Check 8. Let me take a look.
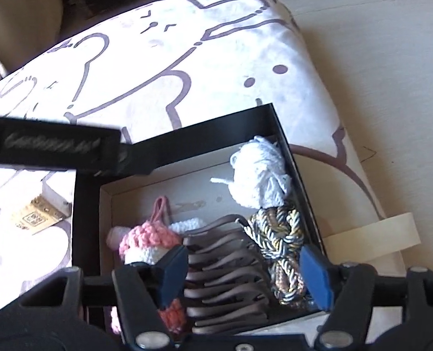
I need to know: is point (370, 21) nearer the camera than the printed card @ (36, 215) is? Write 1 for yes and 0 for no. 0
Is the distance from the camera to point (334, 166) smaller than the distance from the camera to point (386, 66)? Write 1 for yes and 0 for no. 1
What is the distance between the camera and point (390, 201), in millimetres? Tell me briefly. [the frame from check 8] Looks like 427 mm.
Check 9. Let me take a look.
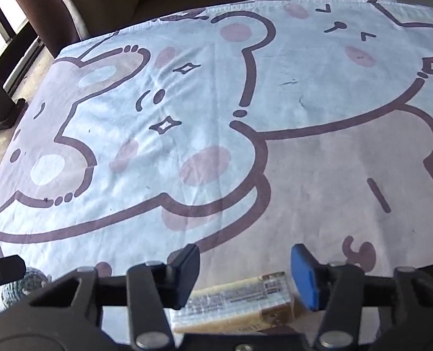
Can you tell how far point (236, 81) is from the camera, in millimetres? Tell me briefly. Somewhere near 356 mm.
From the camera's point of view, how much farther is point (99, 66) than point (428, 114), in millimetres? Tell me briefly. Depth difference is 180 mm.
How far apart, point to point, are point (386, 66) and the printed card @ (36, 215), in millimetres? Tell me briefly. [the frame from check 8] ~681 mm
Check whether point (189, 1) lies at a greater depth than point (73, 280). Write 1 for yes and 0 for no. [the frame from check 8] 1
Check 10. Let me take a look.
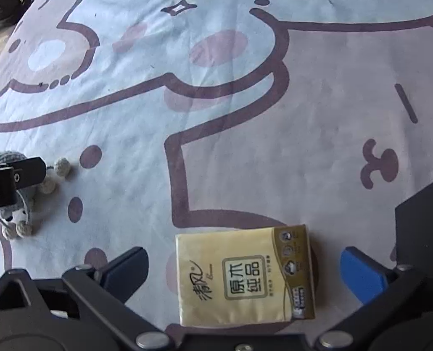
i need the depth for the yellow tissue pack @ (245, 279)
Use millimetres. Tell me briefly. 160 mm.
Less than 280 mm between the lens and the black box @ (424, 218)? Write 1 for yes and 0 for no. 1
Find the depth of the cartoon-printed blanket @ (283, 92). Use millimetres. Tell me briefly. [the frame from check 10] It's about 225 mm away.
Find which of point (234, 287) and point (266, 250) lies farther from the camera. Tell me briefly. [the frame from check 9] Point (266, 250) is the farther one.
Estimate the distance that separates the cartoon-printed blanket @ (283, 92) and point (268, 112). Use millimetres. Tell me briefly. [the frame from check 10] Approximately 21 mm.
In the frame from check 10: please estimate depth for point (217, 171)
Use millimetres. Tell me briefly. Close to 213 mm.
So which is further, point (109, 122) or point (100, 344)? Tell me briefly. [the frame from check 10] Point (109, 122).
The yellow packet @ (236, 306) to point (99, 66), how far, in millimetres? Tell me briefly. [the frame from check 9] Best guess: 425 mm.
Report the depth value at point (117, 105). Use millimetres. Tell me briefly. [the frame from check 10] It's roughly 251 mm from the lens.
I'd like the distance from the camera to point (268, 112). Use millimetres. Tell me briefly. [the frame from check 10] Looks like 222 mm.
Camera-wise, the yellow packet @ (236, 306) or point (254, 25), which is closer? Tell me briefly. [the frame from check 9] The yellow packet @ (236, 306) is the nearer one.
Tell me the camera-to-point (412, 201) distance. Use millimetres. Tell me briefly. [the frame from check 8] 416 mm from the camera.
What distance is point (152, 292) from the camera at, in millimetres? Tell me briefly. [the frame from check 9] That's 78 mm.
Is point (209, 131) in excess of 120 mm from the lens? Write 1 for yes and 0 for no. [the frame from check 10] 1
